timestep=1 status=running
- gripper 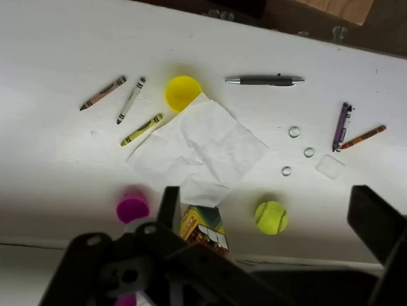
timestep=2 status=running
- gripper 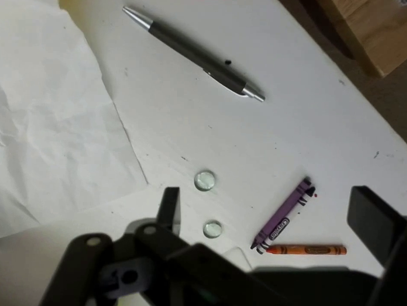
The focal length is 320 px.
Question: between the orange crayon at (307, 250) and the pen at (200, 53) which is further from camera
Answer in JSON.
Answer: {"result": "orange crayon"}

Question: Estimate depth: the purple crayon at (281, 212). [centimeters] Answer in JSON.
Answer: {"result_cm": 31.7}

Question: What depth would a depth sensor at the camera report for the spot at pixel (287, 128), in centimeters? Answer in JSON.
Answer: {"result_cm": 29.6}

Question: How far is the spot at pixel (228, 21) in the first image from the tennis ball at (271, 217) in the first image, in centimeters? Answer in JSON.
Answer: {"result_cm": 36.6}

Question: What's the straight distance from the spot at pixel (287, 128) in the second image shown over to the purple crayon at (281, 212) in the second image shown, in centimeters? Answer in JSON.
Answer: {"result_cm": 8.5}

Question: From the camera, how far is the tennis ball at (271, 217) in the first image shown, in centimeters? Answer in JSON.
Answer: {"result_cm": 61.6}

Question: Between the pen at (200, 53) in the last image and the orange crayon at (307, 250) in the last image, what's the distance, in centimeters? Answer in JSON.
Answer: {"result_cm": 22.8}

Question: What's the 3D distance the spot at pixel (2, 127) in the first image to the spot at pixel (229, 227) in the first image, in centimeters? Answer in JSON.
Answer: {"result_cm": 45.1}

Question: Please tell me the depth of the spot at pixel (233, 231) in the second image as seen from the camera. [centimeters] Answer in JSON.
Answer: {"result_cm": 32.5}

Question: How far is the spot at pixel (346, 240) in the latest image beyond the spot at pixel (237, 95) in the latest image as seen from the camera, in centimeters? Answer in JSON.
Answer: {"result_cm": 5.8}

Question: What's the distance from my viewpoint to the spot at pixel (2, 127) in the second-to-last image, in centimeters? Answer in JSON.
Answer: {"result_cm": 52.6}

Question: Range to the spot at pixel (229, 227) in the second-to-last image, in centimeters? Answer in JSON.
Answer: {"result_cm": 65.3}

